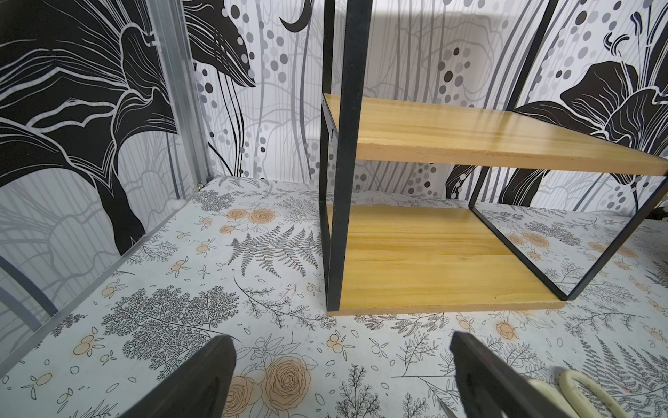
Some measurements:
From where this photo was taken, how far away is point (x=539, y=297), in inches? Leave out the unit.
11.2

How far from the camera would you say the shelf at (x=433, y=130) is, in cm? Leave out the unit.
21.0

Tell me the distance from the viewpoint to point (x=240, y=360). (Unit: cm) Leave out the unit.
20.5

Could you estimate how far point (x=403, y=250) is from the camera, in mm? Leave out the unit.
329

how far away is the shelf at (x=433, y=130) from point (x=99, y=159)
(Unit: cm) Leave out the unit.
41.7

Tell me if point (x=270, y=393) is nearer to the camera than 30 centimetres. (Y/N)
Y

